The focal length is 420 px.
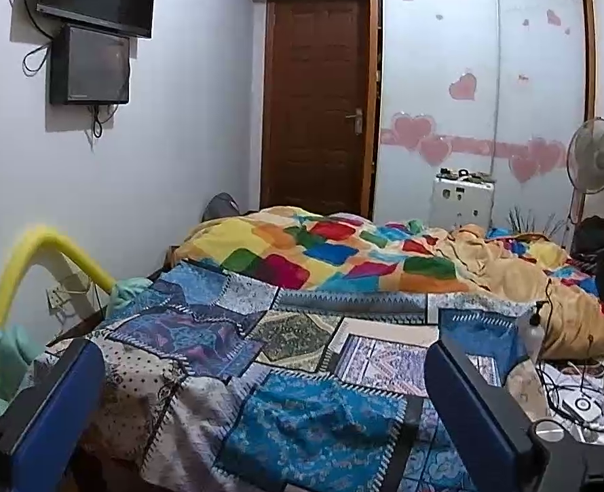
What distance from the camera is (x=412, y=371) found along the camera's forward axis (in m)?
0.735

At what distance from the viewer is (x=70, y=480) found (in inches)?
33.79

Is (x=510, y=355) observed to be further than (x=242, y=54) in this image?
No

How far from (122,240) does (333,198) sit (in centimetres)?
195.2

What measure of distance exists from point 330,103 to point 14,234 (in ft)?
8.453

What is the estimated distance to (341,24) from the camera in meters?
2.935

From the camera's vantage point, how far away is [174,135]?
2.120 meters

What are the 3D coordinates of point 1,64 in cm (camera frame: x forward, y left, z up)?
(94.1, 91.0, 55.4)

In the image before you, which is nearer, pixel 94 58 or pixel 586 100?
pixel 94 58

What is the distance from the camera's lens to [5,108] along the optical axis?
1.003 metres

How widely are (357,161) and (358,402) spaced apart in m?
2.769

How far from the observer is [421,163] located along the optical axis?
2.548 m

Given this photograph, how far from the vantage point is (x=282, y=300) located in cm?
109.2

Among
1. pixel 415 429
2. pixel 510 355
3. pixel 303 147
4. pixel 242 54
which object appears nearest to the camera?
pixel 415 429

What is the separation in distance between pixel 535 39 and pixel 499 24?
0.868 feet

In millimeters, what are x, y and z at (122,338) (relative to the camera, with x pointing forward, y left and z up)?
(712, 330, -174)

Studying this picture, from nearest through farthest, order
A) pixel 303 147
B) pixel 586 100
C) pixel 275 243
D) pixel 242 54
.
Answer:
pixel 275 243 → pixel 586 100 → pixel 242 54 → pixel 303 147

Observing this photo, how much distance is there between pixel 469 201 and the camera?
2.197 m

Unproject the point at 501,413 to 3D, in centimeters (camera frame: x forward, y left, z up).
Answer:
(9.9, -5.5, -4.6)

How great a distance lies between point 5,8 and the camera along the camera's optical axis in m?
0.889

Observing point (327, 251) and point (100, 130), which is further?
point (100, 130)

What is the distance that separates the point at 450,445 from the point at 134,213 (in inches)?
66.82

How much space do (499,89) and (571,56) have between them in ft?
2.054
